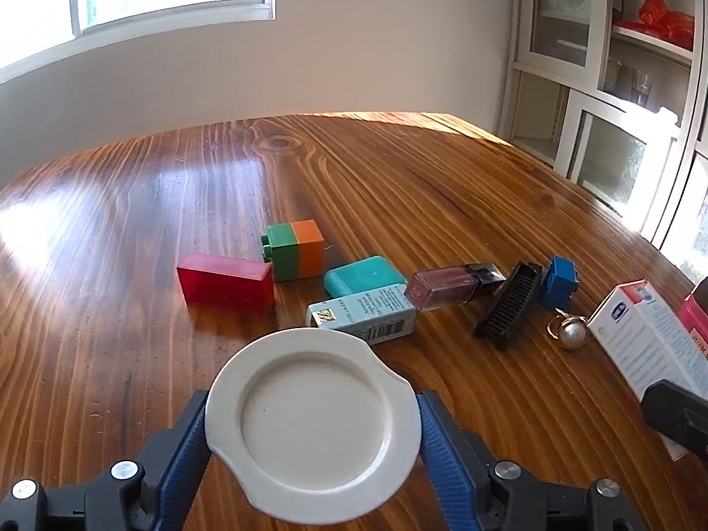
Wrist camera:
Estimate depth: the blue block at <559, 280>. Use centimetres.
~23.2 cm.
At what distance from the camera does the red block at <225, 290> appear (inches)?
~9.4 in.
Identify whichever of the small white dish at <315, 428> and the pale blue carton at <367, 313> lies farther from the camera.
The pale blue carton.
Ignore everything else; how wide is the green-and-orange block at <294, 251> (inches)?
~1.7 in.
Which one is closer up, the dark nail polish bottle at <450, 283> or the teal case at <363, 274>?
The dark nail polish bottle.
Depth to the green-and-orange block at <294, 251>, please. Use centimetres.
~25.8 cm.
